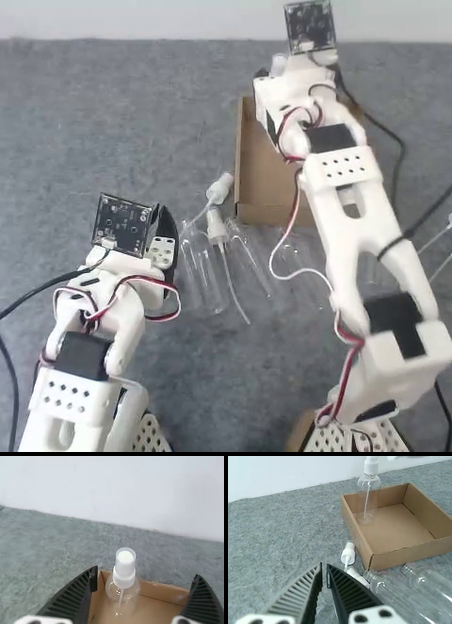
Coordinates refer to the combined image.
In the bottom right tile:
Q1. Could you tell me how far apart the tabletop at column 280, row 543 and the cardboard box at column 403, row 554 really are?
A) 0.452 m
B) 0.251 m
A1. B

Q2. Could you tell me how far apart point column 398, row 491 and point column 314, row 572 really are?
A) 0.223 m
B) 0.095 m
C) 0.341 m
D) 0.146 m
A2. C

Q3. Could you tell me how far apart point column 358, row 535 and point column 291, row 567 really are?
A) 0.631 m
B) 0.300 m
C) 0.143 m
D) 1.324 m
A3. C

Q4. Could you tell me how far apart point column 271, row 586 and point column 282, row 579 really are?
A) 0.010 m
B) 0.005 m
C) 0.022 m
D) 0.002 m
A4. C

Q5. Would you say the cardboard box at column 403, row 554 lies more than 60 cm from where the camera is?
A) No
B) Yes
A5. A

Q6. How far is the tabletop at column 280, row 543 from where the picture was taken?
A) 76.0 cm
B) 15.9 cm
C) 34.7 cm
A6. C

